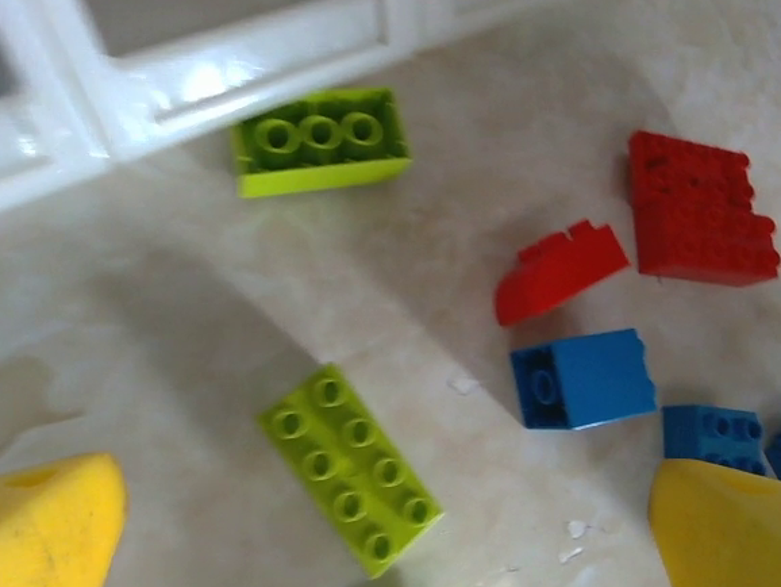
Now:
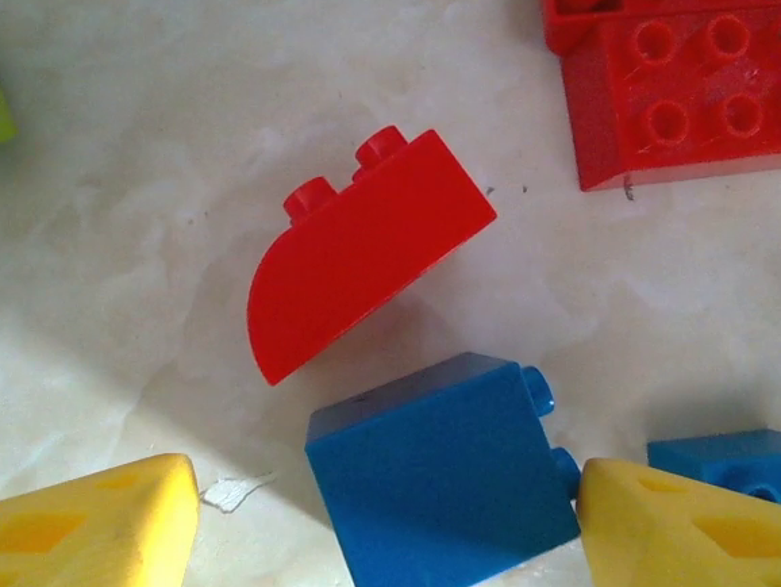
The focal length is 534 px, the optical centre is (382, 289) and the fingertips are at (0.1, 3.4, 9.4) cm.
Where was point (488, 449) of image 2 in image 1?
[622, 360]
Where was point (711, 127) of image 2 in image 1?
[706, 253]
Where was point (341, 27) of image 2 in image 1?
[539, 170]
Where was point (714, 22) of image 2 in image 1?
[709, 209]
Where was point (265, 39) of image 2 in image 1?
[505, 166]
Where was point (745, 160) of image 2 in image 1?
[717, 272]
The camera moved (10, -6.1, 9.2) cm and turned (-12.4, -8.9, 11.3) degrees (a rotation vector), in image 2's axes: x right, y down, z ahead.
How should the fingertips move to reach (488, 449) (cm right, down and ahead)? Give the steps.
In image 1: (622, 360)
Lens distortion: small
With the camera's turn undone = (622, 360) rotated by (12.4, 8.9, -11.3) degrees = (730, 184)
Shift in y = 184 - 449 = -265 px
Pixels from centre = 184 - 289 = -105 px
Depth = (focal length · move down - pixels from centre · move ahead) / shift = (534 · (-6.1) - (-105) · 9.2) / (-265) = (-3257.4 - (-966)) / (-265) = -2291.4 / (-265) = 8.6 cm
Right of the camera = (x - centre x) · depth / focal length = (488 - 382) · 8.6 / 534 = 1.7 cm
Down from the camera = (y - centre y) · depth / focal length = (449 - 289) · 8.6 / 534 = 2.6 cm
From the fingertips = (right, down, depth) - fingertips = (1.7, 2.6, 8.6) - (0.1, 3.4, 9.4) = (1.6, -0.8, -0.8) cm
Between the fingers? maybe
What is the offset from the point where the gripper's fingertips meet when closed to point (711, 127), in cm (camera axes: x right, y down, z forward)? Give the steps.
In image 1: (706, 253)
Lens distortion: small
With the camera's turn undone = (706, 253) rotated by (12.4, 8.9, -11.3) degrees = (827, 37)
Shift in x = 827 - 711 = 116 px
Pixels from centre = 827 - 382 = 445 px
Depth = (focal length · move right - pixels from centre · move ahead) / shift = (534 · 10 - 445 · 9.2) / 116 = (5340 - 4094) / 116 = 1246 / 116 = 10.7 cm
Right of the camera = (x - centre x) · depth / focal length = (711 - 382) · 10.7 / 534 = 6.6 cm
Down from the camera = (y - centre y) · depth / focal length = (127 - 289) · 10.7 / 534 = -3.2 cm
From the fingertips = (right, down, depth) - fingertips = (6.6, -3.2, 10.7) - (0.1, 3.4, 9.4) = (6.5, -6.6, 1.3) cm
Between the fingers? no
